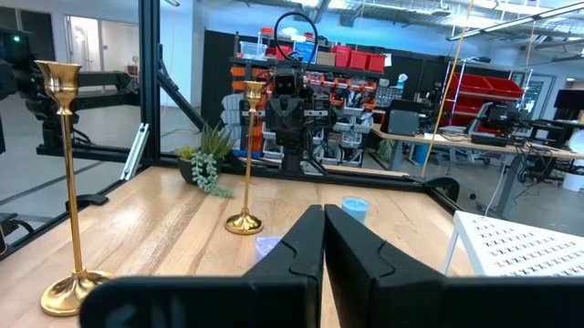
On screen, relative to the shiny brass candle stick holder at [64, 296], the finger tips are higher.
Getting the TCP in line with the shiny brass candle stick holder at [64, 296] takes 26cm left and 19cm down.
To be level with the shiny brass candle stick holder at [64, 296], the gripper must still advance 15cm.
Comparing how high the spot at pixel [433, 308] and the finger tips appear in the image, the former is lower.
